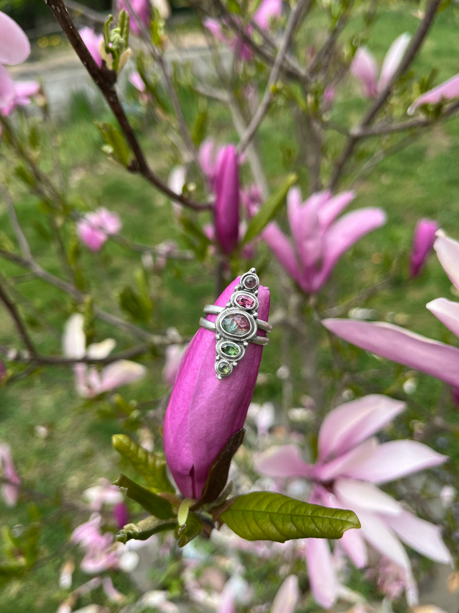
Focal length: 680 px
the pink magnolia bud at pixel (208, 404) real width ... 22 mm.
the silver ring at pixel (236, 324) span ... 32 mm.
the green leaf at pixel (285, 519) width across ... 13 mm.
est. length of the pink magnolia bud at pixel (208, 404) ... 65 mm.
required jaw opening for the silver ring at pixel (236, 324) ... 19 mm.
